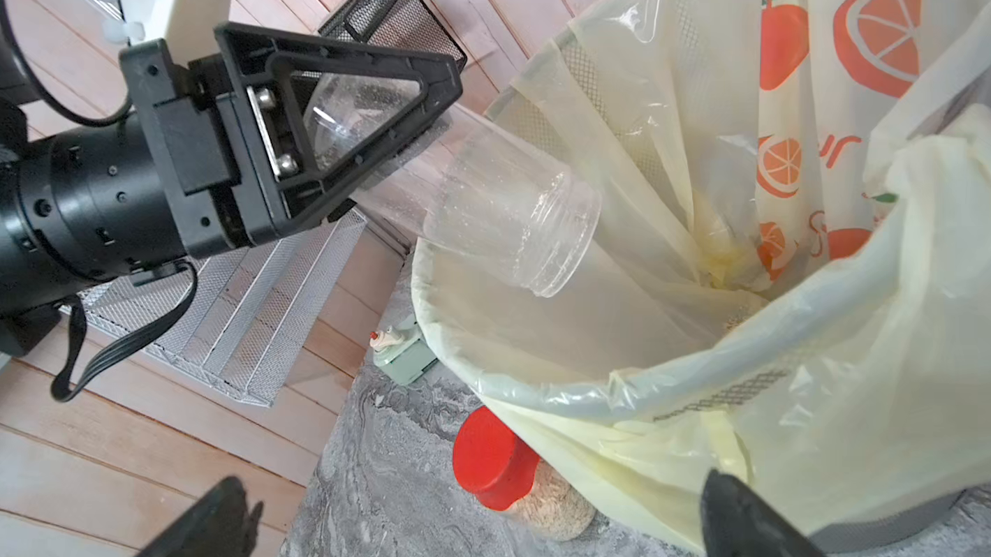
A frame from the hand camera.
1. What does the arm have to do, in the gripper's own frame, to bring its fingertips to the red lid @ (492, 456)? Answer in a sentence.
In the end effector's own frame, reaching the red lid @ (492, 456) takes a move of 0.6 cm right, 21.5 cm down and 19.1 cm forward.
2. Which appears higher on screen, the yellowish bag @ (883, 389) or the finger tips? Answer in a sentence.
The yellowish bag @ (883, 389) is higher in the camera image.
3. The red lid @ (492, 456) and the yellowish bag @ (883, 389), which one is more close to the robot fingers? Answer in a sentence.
The hand is nearer to either the red lid @ (492, 456) or the yellowish bag @ (883, 389), and that one is the yellowish bag.
